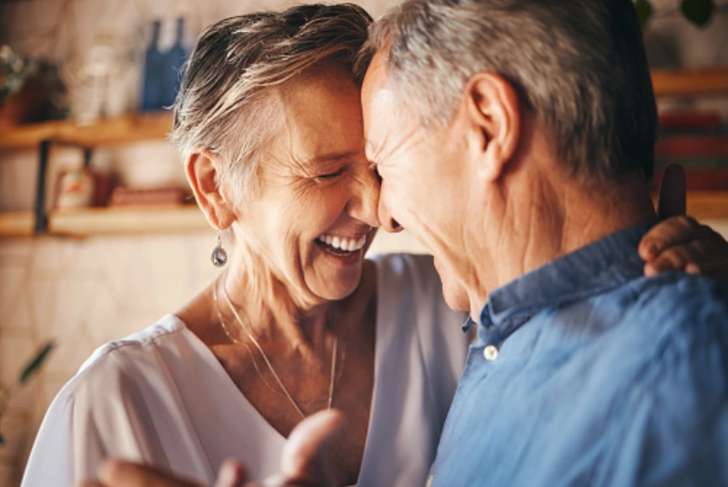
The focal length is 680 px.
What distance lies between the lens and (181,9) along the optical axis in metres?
3.49

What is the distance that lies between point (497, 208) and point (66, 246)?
320 cm

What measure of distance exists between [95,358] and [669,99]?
243 cm

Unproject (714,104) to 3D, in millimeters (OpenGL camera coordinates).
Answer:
(1384, 551, -2666)

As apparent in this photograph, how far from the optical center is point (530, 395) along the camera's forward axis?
832mm

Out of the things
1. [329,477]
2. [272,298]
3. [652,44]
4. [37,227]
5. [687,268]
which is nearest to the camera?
[329,477]

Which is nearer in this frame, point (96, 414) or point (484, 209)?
point (484, 209)

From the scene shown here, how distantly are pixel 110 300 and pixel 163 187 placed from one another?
28.8 inches

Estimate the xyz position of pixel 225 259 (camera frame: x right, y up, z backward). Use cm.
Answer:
(-31, -4, -149)

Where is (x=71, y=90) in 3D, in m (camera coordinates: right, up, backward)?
(-1.57, 0.82, -3.62)

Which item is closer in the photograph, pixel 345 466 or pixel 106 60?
pixel 345 466

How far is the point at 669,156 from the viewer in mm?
2441

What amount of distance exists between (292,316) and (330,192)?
1.06ft

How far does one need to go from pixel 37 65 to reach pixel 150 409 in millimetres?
2835

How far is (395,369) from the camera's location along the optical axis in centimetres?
144

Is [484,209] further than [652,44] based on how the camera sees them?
No

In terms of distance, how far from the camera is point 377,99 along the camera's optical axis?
3.50 feet

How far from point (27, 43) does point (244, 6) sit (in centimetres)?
139

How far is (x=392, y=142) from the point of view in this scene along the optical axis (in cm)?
102

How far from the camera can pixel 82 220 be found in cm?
319

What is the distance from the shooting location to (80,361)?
3457 millimetres

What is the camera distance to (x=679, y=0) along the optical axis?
272 centimetres

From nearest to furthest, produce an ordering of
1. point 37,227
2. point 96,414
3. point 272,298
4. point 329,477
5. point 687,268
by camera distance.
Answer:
1. point 329,477
2. point 687,268
3. point 96,414
4. point 272,298
5. point 37,227
